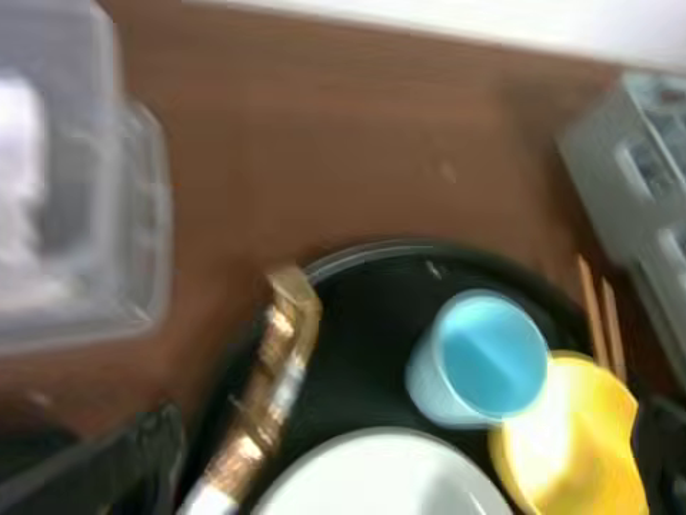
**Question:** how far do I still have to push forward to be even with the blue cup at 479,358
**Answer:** 202 millimeters

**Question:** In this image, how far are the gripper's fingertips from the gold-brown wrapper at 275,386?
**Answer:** 216 millimeters

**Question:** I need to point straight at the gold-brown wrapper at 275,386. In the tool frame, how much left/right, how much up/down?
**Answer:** Left by 85 millimeters / down by 126 millimeters

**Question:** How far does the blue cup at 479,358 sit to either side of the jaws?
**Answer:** Right by 49 millimeters

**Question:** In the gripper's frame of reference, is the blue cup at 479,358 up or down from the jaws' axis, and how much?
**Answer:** Down by 142 millimeters

